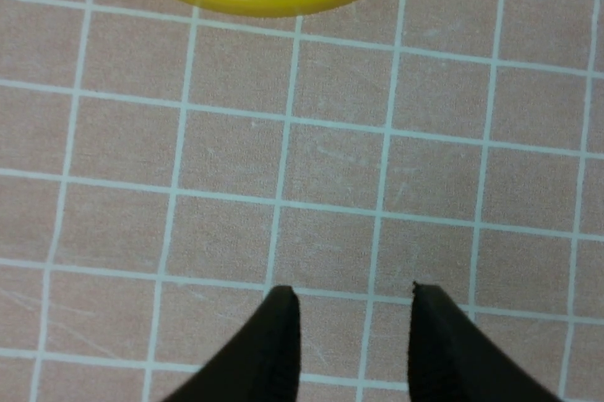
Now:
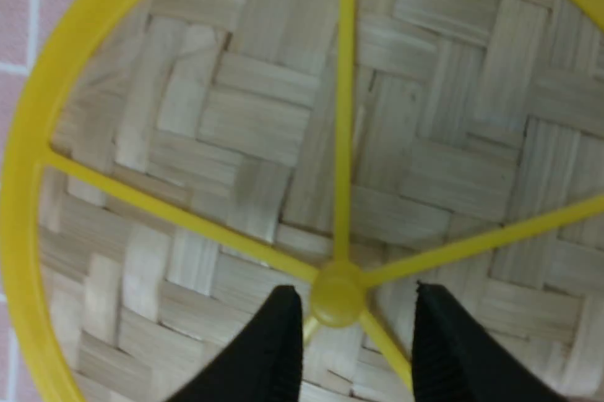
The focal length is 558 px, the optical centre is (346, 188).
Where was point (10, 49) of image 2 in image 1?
out of view
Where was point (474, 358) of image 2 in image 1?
on the gripper
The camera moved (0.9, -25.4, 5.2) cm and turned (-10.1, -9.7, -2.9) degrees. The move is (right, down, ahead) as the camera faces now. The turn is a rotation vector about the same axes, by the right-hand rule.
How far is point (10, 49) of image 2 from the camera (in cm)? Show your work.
In image 1: out of view, so can't triangulate
Estimated depth ≈ 17.6 cm
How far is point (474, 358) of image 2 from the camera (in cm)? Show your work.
In image 1: it moves with the camera, so can't triangulate
Estimated depth ≈ 8.6 cm
